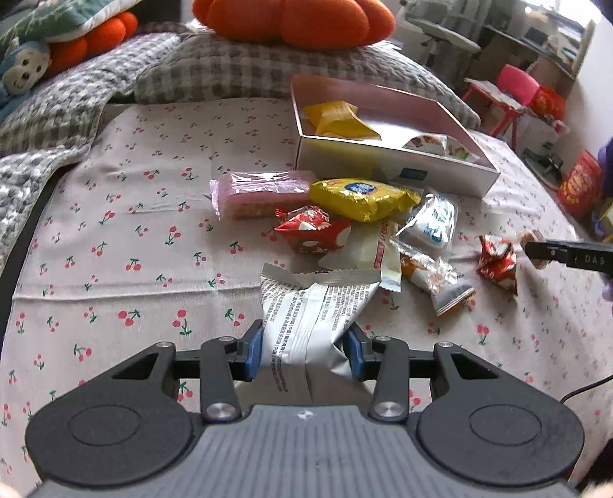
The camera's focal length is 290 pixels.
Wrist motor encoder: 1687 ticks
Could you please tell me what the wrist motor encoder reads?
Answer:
1687 ticks
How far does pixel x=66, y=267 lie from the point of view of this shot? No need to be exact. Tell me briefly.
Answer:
The range from the camera to pixel x=66, y=267 is 182 millimetres.
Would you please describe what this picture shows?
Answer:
A black gripper with blue-edged fingers holds a silver packet over a cherry-print sheet, with various wrapped snacks and an open box beyond it and plush cushions in the background.
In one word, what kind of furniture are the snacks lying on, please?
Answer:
Bed
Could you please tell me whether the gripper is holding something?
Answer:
Yes, it is.
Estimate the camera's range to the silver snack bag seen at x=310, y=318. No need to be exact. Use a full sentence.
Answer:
Measured from the camera, the silver snack bag seen at x=310, y=318 is 129 millimetres away.
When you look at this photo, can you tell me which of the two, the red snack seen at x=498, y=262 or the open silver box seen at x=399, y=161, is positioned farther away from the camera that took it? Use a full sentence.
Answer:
When the red snack seen at x=498, y=262 and the open silver box seen at x=399, y=161 are compared by camera distance, the farther is the open silver box.
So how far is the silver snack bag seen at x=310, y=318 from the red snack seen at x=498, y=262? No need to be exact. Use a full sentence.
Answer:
The vector from the silver snack bag seen at x=310, y=318 to the red snack seen at x=498, y=262 has a length of 202 millimetres.
